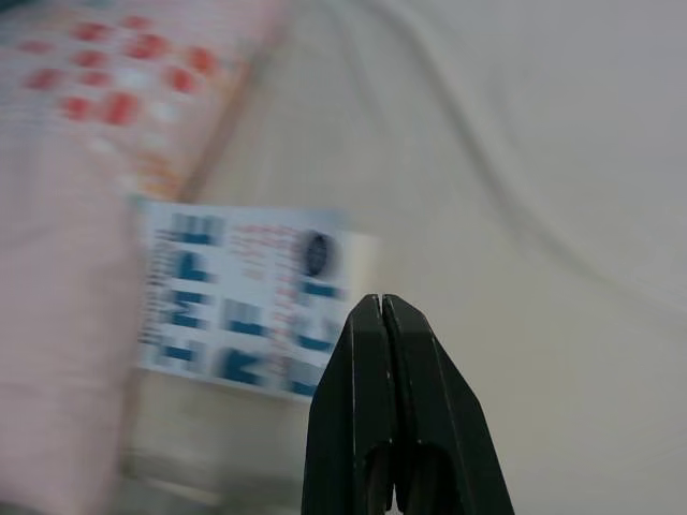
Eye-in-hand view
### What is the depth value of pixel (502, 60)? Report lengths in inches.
19.3 inches

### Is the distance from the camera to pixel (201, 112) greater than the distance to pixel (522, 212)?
Yep

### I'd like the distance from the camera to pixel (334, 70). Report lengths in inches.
20.9 inches

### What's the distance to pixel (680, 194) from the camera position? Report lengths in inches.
14.5 inches

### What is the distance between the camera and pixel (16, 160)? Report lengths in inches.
13.9 inches

